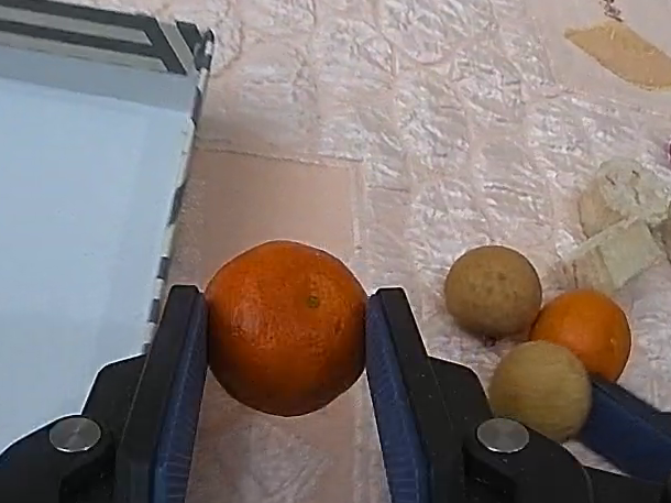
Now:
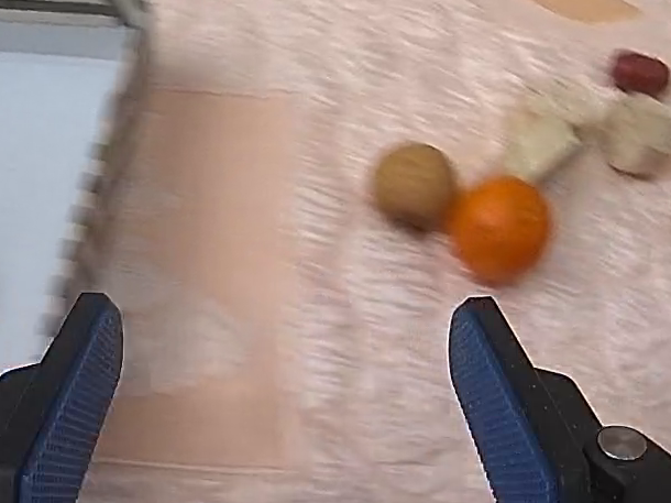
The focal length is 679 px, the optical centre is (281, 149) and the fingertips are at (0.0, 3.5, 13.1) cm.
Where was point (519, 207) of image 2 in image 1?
[606, 332]
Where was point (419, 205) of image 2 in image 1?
[502, 322]
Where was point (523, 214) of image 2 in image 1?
[609, 340]
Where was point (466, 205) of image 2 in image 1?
[549, 323]
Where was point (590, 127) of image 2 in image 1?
[660, 223]
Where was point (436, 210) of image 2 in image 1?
[517, 328]
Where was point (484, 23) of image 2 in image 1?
[548, 84]
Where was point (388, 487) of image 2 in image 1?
out of view
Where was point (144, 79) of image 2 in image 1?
[194, 137]
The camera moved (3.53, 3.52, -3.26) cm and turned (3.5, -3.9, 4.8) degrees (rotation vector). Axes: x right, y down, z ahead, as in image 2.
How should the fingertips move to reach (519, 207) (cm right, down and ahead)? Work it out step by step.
Match in image 1: (606, 332)
Lens distortion: too large to triangulate
Depth ≈ 19.1 cm
Right of the camera ≈ 7.0 cm
Down from the camera ≈ 1.7 cm
From the fingertips = (right, down, depth) - fingertips = (7.0, 1.7, 19.1) - (0.0, 3.5, 13.1) = (7.0, -1.8, 6.0) cm
Between the fingers? no
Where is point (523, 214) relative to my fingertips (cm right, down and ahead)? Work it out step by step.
Match in image 1: (609, 340)
Lens distortion: too large to triangulate
Depth ≈ 19.0 cm
Right of the camera ≈ 7.1 cm
Down from the camera ≈ 1.9 cm
From the fingertips = (right, down, depth) - fingertips = (7.1, 1.9, 19.0) - (0.0, 3.5, 13.1) = (7.1, -1.6, 5.9) cm
Between the fingers? no
